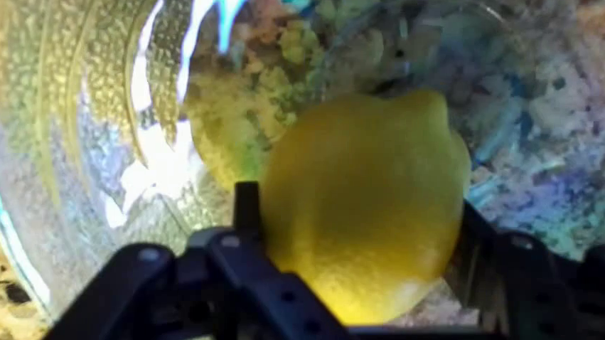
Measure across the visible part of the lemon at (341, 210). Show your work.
Real span ≈ 5.4 cm
Edges: (262, 217), (462, 201)
Span in the image = √((462 − 262)² + (217 − 201)²) = 201 px
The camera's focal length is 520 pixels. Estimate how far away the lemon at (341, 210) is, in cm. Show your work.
Distance = focal length × real span / span in the image = 520 × 5.4 / 201 = 14.0 cm
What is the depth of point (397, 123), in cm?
14.3
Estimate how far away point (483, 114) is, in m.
0.23
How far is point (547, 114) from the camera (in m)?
0.23
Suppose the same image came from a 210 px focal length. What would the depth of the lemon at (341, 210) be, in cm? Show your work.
Distance = focal length × real span / span in the image = 210 × 5.4 / 201 = 5.6 cm
